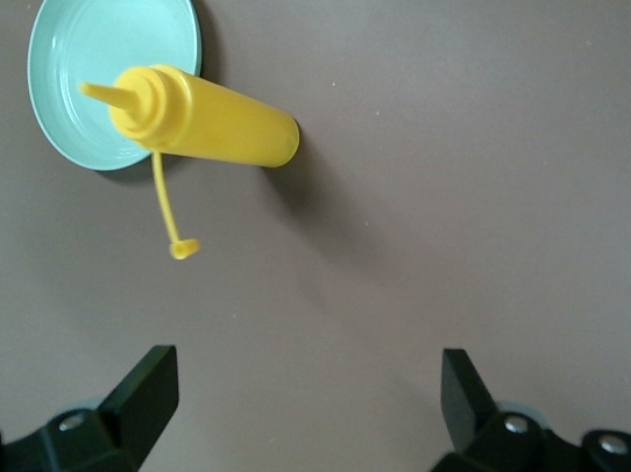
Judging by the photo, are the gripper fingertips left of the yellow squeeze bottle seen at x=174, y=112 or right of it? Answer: Right.
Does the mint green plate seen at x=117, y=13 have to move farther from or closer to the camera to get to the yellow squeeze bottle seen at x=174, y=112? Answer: Closer.
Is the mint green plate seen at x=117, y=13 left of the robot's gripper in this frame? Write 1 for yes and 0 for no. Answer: 1
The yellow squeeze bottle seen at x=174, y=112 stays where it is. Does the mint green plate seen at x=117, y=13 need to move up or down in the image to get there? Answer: Down.
